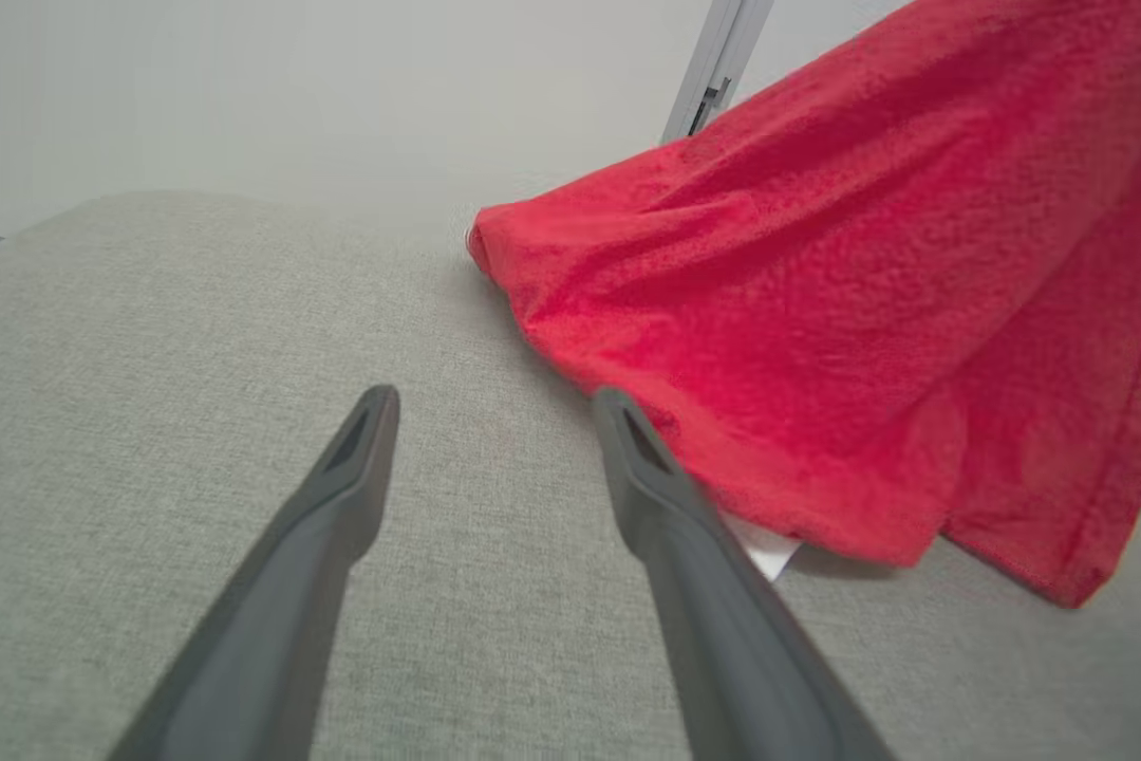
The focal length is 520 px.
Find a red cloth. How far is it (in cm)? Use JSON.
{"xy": [868, 281], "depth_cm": 22.5}
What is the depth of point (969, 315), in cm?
21.6
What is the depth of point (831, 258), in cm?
23.0
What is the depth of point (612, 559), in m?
0.194
